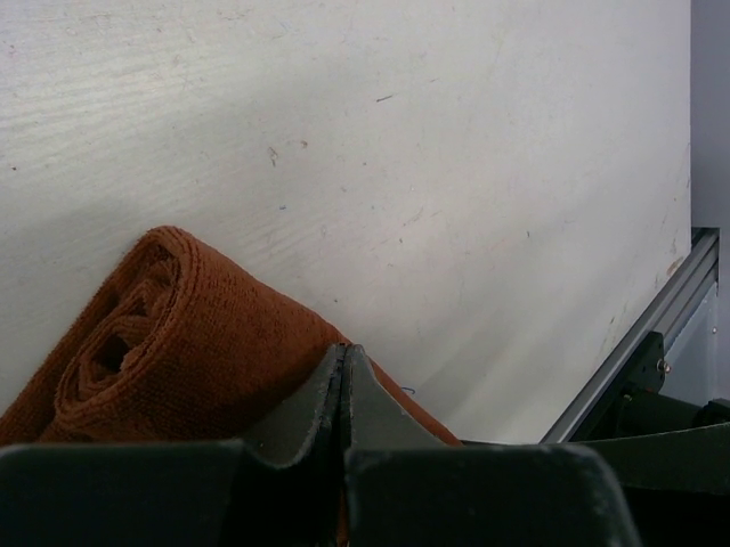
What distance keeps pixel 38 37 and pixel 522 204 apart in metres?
0.247

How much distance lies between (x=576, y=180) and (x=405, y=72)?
0.176 meters

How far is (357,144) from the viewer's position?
0.638 ft

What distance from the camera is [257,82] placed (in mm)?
163

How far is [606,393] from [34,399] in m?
0.410

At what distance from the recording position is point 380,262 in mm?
212

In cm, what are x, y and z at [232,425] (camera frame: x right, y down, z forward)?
(-3.8, 4.1, 12.1)

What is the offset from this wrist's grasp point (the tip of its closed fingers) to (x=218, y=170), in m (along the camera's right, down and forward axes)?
(-0.047, -0.063, 0.010)

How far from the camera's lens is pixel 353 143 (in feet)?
0.634

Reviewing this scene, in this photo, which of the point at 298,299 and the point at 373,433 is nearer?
the point at 373,433

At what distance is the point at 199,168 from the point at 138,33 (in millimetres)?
43

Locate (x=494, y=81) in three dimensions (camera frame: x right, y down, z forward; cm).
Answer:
(6.8, -11.0, 24.7)

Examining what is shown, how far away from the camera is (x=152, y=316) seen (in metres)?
0.125

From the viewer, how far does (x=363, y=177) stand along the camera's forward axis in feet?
0.654

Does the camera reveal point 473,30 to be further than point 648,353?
No

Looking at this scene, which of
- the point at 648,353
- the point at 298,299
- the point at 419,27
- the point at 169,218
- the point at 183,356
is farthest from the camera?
the point at 648,353

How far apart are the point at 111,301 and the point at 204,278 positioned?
0.039 meters

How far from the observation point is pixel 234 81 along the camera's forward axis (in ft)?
0.517

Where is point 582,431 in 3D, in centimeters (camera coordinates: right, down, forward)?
(17.4, 12.8, 36.5)

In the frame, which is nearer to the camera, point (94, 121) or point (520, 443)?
point (94, 121)

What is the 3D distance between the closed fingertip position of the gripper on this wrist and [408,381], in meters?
0.097

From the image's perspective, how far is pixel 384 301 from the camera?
0.714ft

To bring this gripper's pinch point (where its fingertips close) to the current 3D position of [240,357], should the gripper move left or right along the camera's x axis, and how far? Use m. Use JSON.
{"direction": "left", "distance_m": 0.028}

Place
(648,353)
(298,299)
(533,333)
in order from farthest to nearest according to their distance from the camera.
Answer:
(648,353)
(533,333)
(298,299)

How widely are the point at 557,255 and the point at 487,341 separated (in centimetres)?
9.1

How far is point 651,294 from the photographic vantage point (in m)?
0.447

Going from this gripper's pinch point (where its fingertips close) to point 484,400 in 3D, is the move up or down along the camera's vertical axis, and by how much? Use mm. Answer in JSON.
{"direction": "down", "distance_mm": 55}
